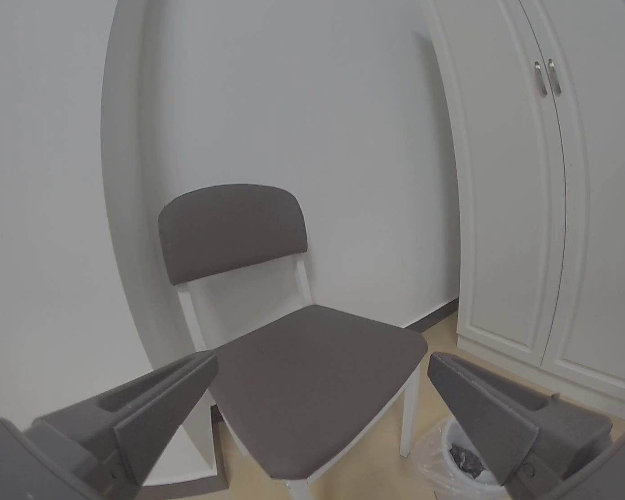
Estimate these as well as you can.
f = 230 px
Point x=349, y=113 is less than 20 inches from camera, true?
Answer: no
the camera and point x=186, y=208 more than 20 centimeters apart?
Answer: yes
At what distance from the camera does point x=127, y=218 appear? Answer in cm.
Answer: 42.2 centimeters
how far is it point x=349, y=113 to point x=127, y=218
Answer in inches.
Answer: 31.2 inches
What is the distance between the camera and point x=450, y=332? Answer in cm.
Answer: 107.6 centimeters
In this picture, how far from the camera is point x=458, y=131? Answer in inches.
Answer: 28.6 inches
